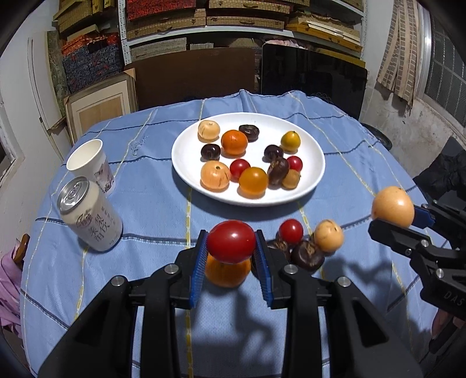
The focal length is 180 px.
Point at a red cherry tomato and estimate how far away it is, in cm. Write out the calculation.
Location: (232, 239)
Edge pixels: (206, 241), (255, 241)
Size in the image = 255 - 206 = 49 px
True size ≈ 3.0 cm
Depth = focal length · true size / size in the image = 180 · 3.0 / 49 = 11.0 cm
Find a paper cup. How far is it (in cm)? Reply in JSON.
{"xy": [88, 162], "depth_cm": 19.1}
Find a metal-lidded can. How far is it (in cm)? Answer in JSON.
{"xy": [88, 213], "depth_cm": 14.7}
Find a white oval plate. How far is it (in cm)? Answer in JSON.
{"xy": [186, 160], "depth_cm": 28.7}
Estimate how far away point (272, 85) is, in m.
1.051
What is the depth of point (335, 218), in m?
0.229
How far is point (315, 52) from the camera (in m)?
0.858
